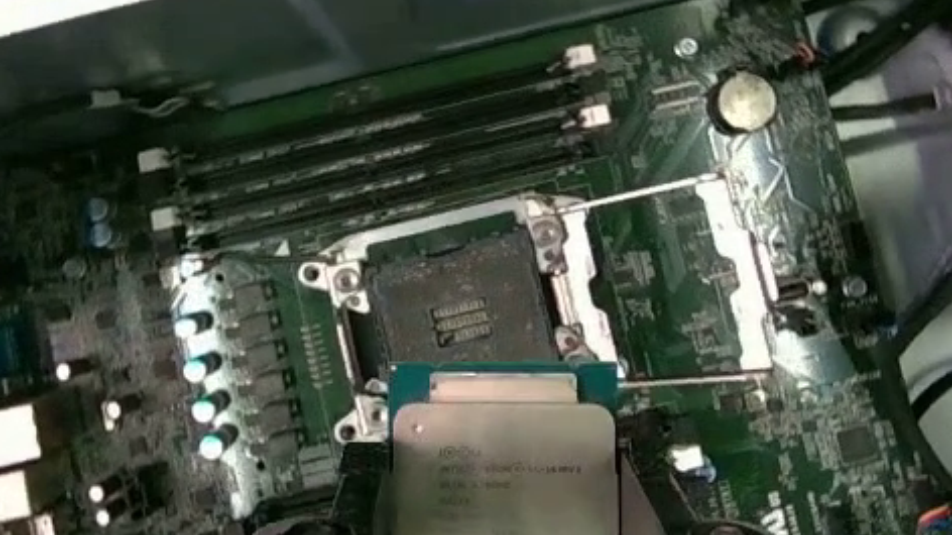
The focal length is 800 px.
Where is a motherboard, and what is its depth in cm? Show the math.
Location: (620, 190)
Opposite edges: (59, 433), (869, 256)
Apparent size = sqrt((869 - 59)^2 + (433 - 256)^2) = 829 px
True size: about 28.2 cm
Depth = focal length * true size / apparent size = 800 * 28.2 / 829 = 27.2 cm
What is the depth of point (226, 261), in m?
0.280
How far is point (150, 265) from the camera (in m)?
0.280
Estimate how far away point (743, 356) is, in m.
0.274
